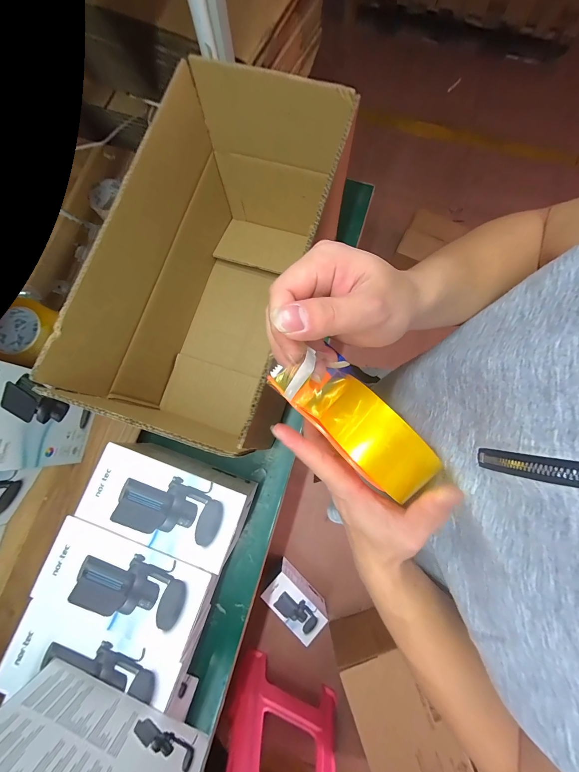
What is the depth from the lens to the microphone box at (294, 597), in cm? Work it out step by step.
Edges: (273, 579), (321, 631)
Actual size across the view ≈ 27.8 cm
Apparent size = sqrt((321 - 273)^2 + (631 - 579)^2) = 71 px
Focal length ≈ 290 px
Distance from the camera = focal length * actual size / apparent size = 290 * 27.8 / 71 = 113.5 cm
